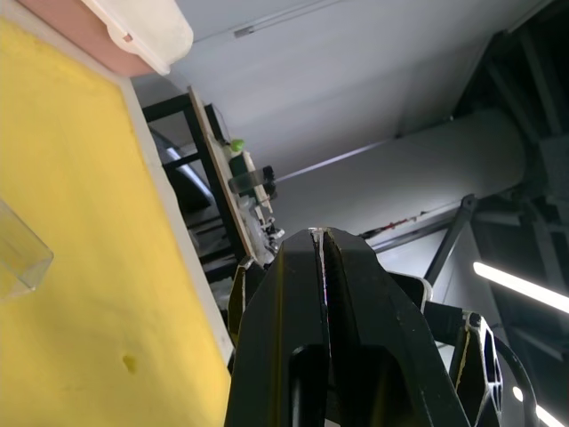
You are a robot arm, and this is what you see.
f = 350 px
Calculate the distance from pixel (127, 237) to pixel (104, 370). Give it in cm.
approx. 16.5 cm

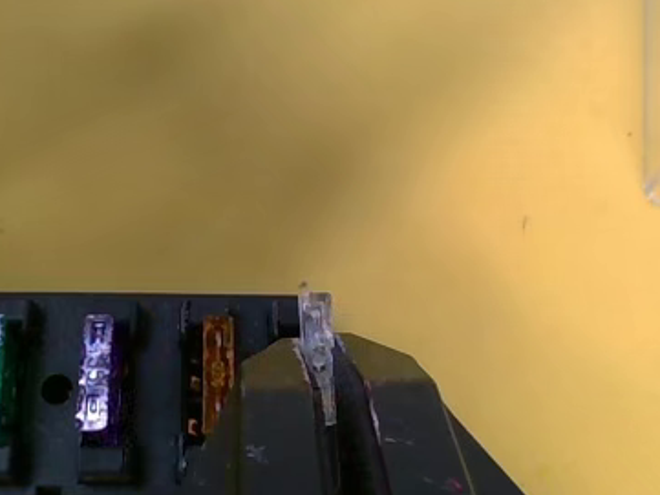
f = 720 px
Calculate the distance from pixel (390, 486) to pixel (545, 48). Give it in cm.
approx. 15.8 cm

